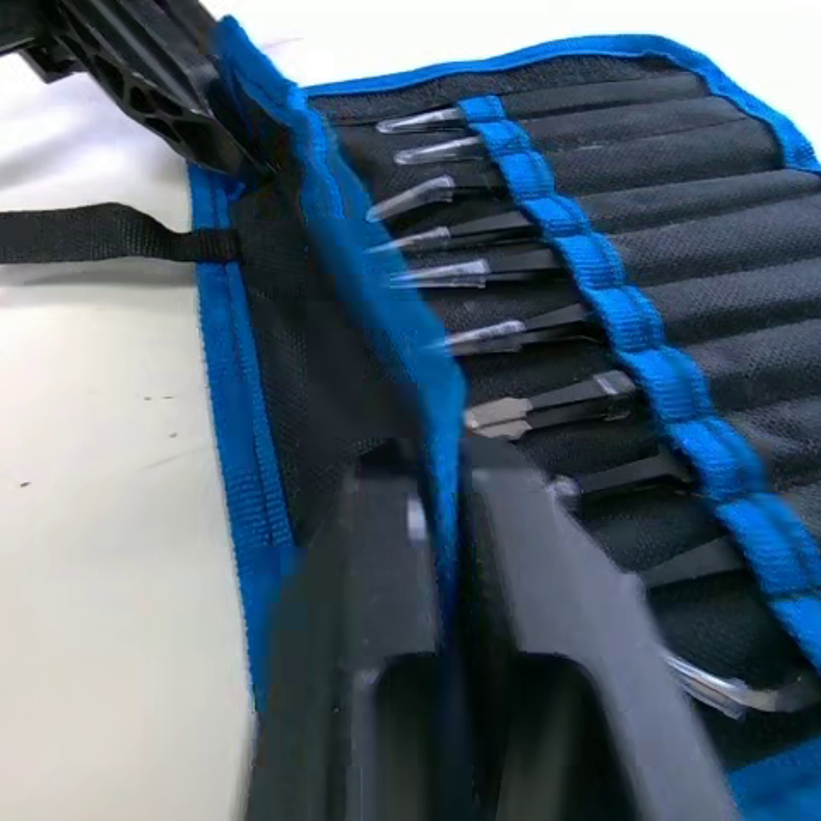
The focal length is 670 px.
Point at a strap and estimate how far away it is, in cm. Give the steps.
Location: (110, 230)
Opposite edges: (97, 204), (98, 259)
Size in the image = sqrt((98 - 97)^2 + (259 - 204)^2) = 55 px
Real size ≈ 1.4 cm
Depth = focal length * real size / size in the image = 670 * 1.4 / 55 = 17.1 cm
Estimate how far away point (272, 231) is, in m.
0.172
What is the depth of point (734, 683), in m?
0.106
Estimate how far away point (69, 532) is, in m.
0.136
